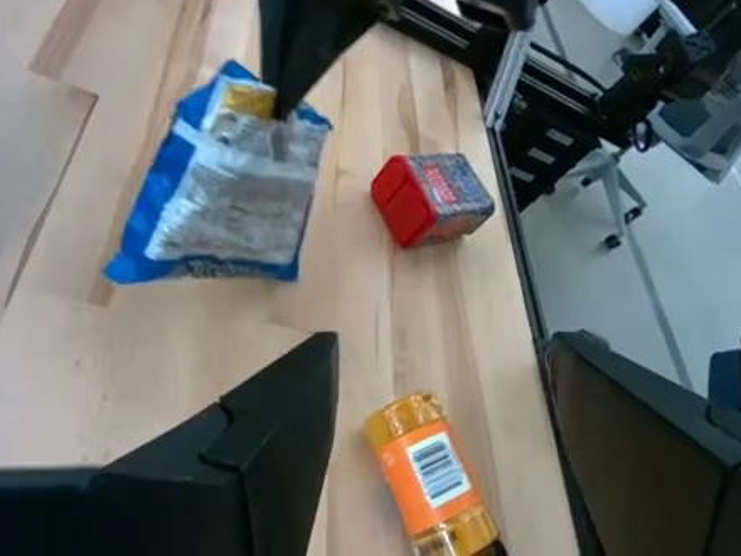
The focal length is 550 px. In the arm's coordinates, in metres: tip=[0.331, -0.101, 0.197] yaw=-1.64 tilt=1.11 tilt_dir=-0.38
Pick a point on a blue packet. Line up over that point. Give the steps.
Blue packet: pixel (221, 208)
Spot straight below the gripper: (187, 544)
Error right in the picture ≈ -0.036 m (as if seen from straight overhead; perspective puts the point's pixel right of the landing spot)
Error up in the picture ≈ 0.124 m
Picture right, in the arm's axes = (cos(yaw), sin(yaw)) = (cos(-1.64), sin(-1.64)) = (-0.069, -0.998)
Picture up, in the arm's axes = (-sin(yaw), cos(yaw)) = (0.998, -0.069)
Move = error right × picture right + error up × picture up = -0.036 × (-0.069, -0.998) + 0.124 × (0.998, -0.069) = (0.126, 0.027) m
Goal = tip + move = (0.331, -0.101) + (0.126, 0.027) = (0.457, -0.074) m
Distance to move = √(0.126² + 0.027²) = 0.129 m
Already lined up (within 0.02 m)? 0.129 ≥ 0.02, so no
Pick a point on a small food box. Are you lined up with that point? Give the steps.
Small food box: pixel (431, 196)
Spot straight below the gripper: (187, 544)
Error right in the picture ≈ 0.116 m
Error up in the picture ≈ 0.246 m
Picture right, in the arm's axes = (cos(yaw), sin(yaw)) = (cos(-1.64), sin(-1.64)) = (-0.069, -0.998)
Picture up, in the arm's axes = (-sin(yaw), cos(yaw)) = (0.998, -0.069)
Move = error right × picture right + error up × picture up = 0.116 × (-0.069, -0.998) + 0.246 × (0.998, -0.069) = (0.238, -0.133) m
Goal = tip + move = (0.331, -0.101) + (0.238, -0.133) = (0.569, -0.234) m
Distance to move = √(0.238² + (-0.133)²) = 0.273 m
Lined up (within 0.02 m)? 0.273 ≥ 0.02, so no
